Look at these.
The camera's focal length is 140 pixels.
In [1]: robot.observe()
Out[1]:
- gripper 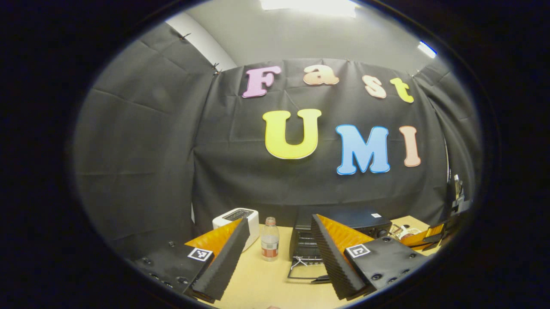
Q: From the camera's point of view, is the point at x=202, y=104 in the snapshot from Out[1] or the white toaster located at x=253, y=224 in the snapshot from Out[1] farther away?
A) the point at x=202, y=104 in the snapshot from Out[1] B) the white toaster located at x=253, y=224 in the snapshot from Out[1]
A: A
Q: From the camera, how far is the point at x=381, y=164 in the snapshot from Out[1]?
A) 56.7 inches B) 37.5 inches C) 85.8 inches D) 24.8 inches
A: D
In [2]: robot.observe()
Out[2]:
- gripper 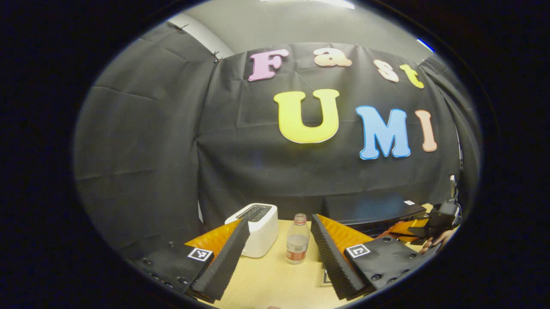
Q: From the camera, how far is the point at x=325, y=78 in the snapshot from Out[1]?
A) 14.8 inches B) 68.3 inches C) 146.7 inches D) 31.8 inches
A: D
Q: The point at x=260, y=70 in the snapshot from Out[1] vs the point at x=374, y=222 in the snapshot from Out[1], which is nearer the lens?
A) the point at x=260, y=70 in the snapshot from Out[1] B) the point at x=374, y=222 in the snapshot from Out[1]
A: B
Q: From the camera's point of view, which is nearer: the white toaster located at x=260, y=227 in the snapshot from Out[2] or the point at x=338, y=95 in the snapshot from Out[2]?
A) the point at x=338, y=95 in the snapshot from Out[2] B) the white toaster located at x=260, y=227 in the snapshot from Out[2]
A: B
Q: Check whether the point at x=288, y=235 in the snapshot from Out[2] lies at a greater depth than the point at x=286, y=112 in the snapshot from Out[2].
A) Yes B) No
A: B
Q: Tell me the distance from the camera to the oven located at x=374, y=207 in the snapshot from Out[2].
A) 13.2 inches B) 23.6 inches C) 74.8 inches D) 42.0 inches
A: A
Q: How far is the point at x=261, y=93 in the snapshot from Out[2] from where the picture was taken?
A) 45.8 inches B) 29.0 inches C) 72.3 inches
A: B
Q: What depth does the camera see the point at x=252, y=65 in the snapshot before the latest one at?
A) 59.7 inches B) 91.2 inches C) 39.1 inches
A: C
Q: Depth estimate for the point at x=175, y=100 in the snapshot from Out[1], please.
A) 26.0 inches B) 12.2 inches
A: A
